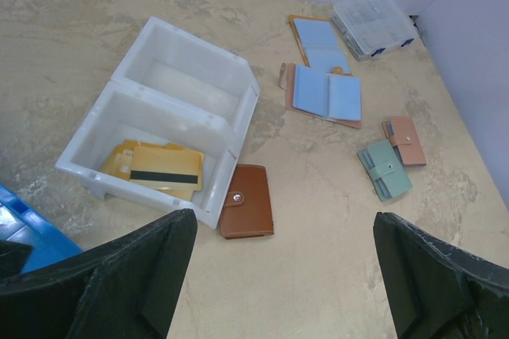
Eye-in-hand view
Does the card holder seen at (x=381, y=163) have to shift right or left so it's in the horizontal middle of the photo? left
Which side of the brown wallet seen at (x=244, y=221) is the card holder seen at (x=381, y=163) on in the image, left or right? right
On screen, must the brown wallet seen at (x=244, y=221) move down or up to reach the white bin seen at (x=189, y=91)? up
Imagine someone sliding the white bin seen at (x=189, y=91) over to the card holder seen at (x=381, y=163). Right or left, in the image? right
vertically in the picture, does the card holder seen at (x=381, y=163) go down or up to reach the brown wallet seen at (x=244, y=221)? down
